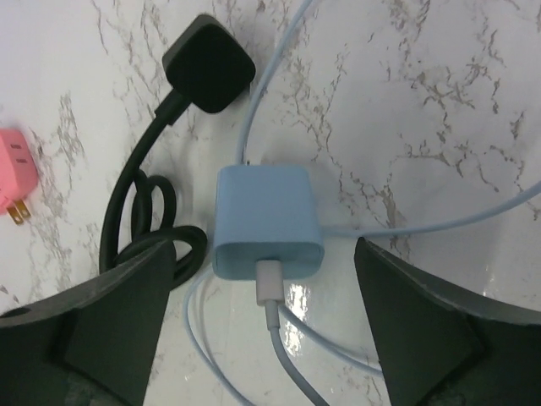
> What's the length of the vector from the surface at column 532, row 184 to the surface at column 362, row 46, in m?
approximately 0.088 m
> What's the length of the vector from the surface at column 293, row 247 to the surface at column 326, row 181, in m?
approximately 0.050 m
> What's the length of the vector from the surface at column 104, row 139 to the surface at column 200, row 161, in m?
approximately 0.082 m
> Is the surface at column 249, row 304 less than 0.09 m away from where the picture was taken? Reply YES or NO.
NO
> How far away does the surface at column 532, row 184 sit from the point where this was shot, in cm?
approximately 12.3 cm
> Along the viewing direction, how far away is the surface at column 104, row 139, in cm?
approximately 22.2 cm
